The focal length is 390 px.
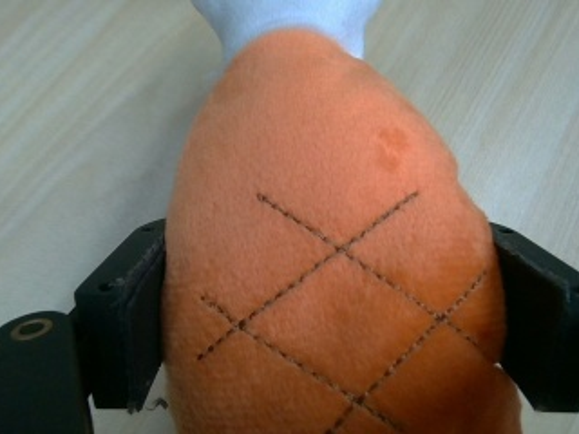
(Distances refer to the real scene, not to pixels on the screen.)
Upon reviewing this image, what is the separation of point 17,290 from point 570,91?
239 millimetres

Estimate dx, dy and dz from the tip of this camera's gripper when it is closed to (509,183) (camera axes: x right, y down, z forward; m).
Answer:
(0.082, -0.021, 0.048)

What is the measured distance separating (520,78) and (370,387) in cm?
16.6

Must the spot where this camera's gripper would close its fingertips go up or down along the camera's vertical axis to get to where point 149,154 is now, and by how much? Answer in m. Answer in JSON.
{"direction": "up", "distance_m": 0.031}

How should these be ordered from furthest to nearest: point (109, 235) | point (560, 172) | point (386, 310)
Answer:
point (560, 172) > point (109, 235) > point (386, 310)

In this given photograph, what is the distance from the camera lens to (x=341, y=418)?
0.07m

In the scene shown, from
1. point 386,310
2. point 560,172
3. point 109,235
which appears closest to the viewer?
point 386,310

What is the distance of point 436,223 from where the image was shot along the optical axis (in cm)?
7.1

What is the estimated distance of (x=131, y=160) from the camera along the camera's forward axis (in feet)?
0.48

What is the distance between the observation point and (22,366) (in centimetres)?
5.5

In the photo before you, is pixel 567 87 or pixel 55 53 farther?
pixel 567 87

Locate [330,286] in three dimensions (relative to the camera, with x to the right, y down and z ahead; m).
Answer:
(0.007, 0.012, 0.067)

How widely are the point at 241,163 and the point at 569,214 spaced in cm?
15.2

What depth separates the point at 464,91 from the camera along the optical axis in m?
0.17

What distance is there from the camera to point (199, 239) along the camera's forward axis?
0.239ft

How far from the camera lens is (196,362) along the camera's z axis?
0.07m

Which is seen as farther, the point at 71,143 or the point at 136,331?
the point at 71,143

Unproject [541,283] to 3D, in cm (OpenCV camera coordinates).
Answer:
(4.5, 1.2, 7.0)

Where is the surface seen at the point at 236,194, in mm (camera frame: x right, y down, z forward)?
(-10, -4, 73)

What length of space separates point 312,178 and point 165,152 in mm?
96

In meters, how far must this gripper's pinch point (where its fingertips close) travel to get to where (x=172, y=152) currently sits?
0.07

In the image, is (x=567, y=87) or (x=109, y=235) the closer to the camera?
(x=109, y=235)

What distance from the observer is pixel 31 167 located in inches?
5.65

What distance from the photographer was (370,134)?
73 millimetres

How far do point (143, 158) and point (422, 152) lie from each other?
0.360 ft

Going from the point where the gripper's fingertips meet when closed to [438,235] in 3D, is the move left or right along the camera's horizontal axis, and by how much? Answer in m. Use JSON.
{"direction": "right", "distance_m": 0.018}
